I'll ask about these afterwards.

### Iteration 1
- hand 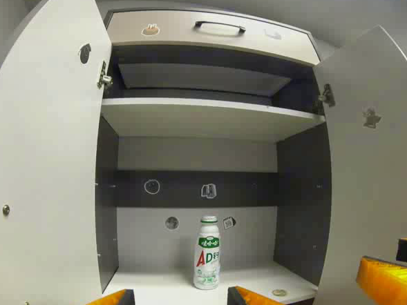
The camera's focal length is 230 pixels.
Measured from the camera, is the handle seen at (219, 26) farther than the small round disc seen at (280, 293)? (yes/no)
yes
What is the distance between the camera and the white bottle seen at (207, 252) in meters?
approximately 0.437 meters

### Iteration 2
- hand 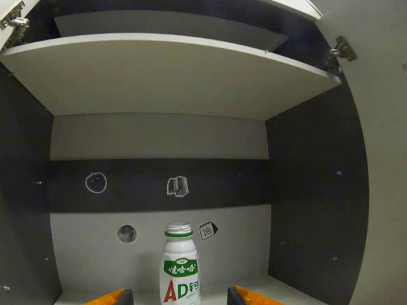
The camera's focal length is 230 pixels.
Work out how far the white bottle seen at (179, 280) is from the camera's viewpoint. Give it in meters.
approximately 0.248 meters

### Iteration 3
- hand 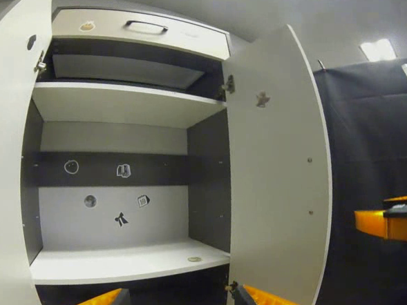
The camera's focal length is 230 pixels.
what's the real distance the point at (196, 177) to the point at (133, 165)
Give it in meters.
approximately 0.207 meters

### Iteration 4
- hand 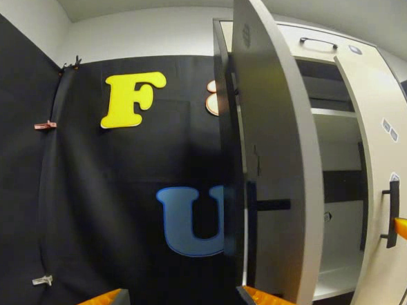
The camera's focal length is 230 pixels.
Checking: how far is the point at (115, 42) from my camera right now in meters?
approximately 1.016 meters
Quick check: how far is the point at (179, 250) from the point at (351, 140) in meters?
approximately 0.789 meters
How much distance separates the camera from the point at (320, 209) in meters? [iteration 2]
approximately 0.345 meters

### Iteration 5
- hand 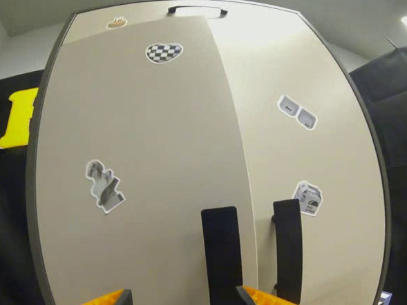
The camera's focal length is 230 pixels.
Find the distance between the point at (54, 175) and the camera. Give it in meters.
approximately 0.199 meters
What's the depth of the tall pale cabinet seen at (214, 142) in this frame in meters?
approximately 0.208 meters

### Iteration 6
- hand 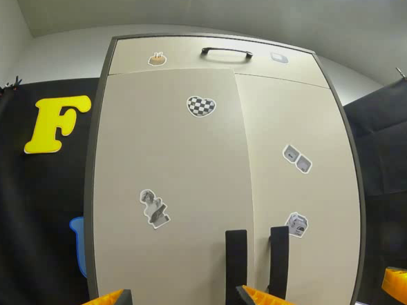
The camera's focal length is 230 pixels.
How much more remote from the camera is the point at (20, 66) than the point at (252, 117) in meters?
approximately 0.510 meters
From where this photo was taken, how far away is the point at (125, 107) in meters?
approximately 0.350 meters
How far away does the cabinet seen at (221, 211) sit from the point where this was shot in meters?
approximately 0.288 meters
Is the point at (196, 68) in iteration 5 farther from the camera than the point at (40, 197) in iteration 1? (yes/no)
yes
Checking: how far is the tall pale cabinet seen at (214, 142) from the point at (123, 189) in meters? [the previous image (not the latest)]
approximately 0.099 meters
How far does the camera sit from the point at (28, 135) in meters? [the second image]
approximately 0.278 meters
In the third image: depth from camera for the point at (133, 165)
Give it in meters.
approximately 0.681 meters
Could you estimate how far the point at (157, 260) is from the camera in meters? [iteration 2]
approximately 0.389 meters
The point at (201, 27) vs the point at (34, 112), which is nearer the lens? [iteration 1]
the point at (34, 112)
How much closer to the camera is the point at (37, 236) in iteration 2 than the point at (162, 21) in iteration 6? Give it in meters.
1.128 meters
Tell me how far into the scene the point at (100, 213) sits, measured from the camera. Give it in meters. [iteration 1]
approximately 0.408 meters
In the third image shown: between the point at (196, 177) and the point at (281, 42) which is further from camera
the point at (196, 177)
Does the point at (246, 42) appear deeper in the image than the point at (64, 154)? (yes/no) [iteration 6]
no
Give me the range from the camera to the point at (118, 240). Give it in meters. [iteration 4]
approximately 0.730 meters
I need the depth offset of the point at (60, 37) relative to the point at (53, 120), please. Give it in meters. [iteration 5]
approximately 0.072 meters
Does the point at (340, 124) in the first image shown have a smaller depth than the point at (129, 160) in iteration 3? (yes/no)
yes
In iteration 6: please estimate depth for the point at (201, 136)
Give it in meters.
approximately 0.332 meters
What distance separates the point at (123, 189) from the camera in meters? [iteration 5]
approximately 0.195 meters
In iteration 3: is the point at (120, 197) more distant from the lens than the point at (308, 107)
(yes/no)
yes
